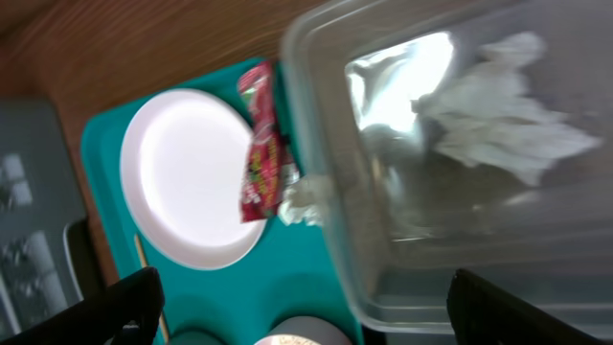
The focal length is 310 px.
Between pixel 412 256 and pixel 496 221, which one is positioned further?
pixel 412 256

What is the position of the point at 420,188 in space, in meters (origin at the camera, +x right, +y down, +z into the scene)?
(0.095, 0.014, 0.253)

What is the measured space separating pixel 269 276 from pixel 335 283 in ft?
0.235

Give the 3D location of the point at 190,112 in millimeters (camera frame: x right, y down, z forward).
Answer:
(-113, -58, 310)

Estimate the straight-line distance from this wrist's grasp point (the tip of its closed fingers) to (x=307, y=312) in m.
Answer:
0.251

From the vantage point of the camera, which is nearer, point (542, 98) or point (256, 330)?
point (542, 98)

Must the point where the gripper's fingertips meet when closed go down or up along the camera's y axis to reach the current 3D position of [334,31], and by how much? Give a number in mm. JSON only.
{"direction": "up", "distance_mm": 108}

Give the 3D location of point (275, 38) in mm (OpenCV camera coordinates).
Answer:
(-25, -118, 277)

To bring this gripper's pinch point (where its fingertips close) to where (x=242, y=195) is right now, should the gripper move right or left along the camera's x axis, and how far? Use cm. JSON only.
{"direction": "left", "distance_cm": 5.1}

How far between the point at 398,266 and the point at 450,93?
5.91 inches

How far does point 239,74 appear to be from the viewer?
0.288 meters

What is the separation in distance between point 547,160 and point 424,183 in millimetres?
84

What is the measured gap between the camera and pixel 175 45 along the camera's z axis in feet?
1.035

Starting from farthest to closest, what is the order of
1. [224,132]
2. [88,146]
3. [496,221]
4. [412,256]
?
1. [88,146]
2. [224,132]
3. [412,256]
4. [496,221]

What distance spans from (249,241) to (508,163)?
23.5 centimetres

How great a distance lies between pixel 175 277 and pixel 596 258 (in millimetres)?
403

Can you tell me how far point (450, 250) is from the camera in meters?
0.255

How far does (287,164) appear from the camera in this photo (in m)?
0.273

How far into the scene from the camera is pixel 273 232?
12.40 inches

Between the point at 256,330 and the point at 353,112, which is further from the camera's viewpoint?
the point at 256,330

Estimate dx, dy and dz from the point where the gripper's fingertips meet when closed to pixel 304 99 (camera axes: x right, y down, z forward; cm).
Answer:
(0.0, -7.5, 7.8)

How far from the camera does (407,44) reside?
23.4 cm

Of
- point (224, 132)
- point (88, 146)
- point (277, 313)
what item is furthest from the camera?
point (88, 146)

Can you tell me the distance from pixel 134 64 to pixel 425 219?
0.337 m

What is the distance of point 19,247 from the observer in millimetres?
352

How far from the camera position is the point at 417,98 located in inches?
9.46

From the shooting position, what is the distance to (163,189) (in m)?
0.343
